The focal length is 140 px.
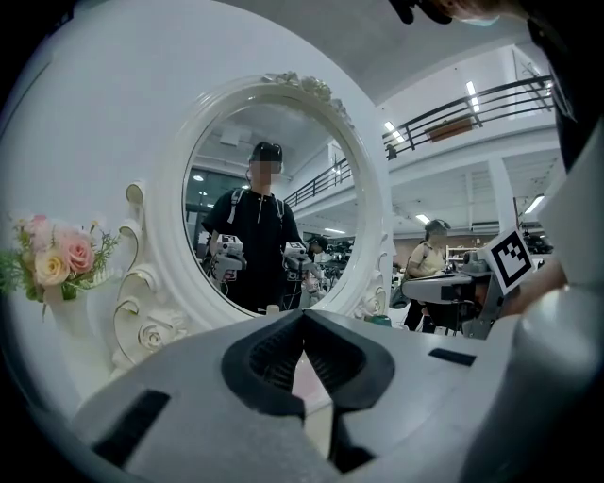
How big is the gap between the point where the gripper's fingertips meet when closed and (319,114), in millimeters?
511

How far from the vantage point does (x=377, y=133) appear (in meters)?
0.57

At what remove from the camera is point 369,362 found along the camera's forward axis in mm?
44

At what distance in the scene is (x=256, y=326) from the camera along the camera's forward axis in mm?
77

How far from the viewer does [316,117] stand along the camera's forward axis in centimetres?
36.4

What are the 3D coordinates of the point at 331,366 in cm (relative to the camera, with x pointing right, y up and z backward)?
(1.8, -7.9, -7.0)

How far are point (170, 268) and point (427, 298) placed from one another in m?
0.36

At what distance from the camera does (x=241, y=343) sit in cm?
5.8

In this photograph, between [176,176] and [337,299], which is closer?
[176,176]

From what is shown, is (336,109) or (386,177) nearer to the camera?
(336,109)

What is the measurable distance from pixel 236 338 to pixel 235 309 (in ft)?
0.62

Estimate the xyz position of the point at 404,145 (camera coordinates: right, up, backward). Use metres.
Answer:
(2.124, 1.965, -2.262)

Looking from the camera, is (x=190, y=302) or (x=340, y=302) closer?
(x=190, y=302)

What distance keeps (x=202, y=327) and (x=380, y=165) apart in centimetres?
76.5

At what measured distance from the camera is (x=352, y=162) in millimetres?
427

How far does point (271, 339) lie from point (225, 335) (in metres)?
0.03

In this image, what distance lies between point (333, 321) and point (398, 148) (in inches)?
144.91

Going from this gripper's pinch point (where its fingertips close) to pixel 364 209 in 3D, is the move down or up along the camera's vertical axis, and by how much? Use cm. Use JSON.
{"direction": "up", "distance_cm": 15.0}

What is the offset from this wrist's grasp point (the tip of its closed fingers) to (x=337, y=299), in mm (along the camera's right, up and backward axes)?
(80, -95, -225)

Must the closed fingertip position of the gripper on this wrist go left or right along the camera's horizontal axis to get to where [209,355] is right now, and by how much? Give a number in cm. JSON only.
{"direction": "left", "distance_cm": 4.9}

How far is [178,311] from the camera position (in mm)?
161

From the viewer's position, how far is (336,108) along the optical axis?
1.118ft

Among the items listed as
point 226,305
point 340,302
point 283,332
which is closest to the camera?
point 283,332

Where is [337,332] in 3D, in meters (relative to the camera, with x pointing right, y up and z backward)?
(0.020, -0.052, -0.070)

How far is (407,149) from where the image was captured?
7.081 feet

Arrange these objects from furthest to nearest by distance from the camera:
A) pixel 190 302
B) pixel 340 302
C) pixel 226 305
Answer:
pixel 340 302
pixel 226 305
pixel 190 302

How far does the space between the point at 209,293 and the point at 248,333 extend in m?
0.17
